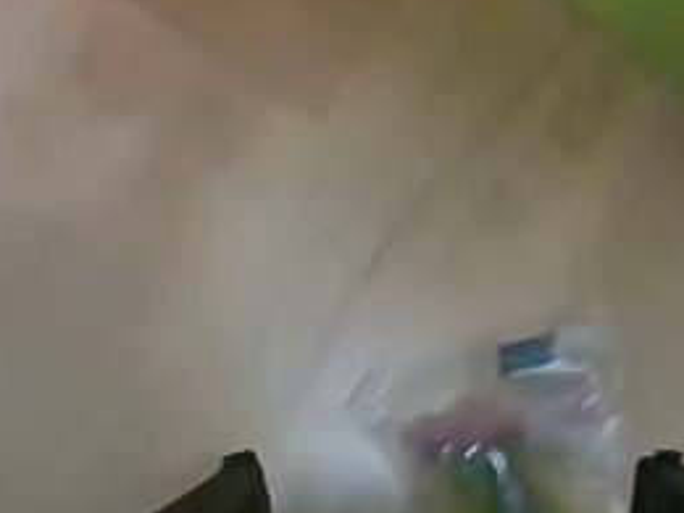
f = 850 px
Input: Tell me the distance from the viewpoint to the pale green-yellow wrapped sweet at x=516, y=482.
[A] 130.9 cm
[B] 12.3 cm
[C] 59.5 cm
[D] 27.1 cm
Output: B
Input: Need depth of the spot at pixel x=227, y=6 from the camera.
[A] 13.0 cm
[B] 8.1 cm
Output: A
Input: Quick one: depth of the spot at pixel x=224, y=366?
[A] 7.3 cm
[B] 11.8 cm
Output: B
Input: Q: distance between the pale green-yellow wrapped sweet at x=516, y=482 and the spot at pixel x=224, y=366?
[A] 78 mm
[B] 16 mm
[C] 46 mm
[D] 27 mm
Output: C
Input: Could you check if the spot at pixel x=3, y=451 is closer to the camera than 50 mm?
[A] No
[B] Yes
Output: A
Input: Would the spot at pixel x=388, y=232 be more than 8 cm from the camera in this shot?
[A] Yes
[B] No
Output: A
